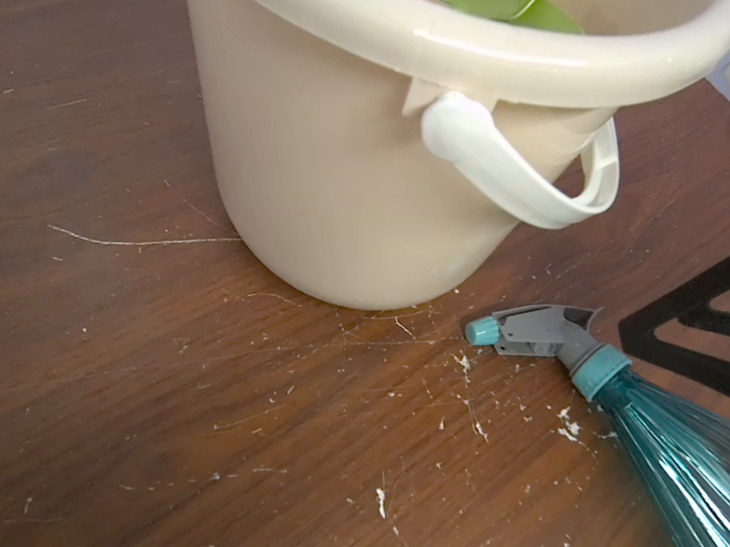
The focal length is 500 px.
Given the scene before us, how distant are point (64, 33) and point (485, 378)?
13.47 inches

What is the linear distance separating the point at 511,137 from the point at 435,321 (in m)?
0.162

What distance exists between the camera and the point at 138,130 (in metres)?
0.313

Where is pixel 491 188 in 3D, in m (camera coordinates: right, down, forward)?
(0.035, -0.022, 0.140)

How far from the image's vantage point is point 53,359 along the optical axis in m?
0.240

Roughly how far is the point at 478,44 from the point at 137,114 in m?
0.265

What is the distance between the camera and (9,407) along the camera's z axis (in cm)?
22.6

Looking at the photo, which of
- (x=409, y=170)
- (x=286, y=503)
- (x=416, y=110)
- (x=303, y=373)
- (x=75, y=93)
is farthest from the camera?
(x=75, y=93)

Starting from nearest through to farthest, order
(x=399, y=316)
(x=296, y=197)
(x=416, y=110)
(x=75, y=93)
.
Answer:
(x=416, y=110) → (x=296, y=197) → (x=399, y=316) → (x=75, y=93)

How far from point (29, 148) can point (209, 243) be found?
0.117 metres

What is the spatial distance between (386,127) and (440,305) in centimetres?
16.5

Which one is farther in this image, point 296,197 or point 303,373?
point 303,373

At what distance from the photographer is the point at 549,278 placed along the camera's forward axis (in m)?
0.330

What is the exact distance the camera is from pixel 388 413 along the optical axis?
0.263 metres

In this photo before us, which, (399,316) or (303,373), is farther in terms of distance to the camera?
(399,316)

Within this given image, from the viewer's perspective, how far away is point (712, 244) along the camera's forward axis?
38.3cm

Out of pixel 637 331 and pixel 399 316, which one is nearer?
pixel 637 331

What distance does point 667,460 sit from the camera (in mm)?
249

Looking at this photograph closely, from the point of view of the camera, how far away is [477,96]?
0.126m

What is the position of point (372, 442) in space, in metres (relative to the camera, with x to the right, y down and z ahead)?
(0.004, 0.082, 0.254)

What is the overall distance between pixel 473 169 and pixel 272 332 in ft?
0.543

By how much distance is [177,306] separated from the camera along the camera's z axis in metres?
0.265

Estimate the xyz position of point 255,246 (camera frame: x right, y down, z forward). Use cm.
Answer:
(-5.8, -1.3, 26.7)
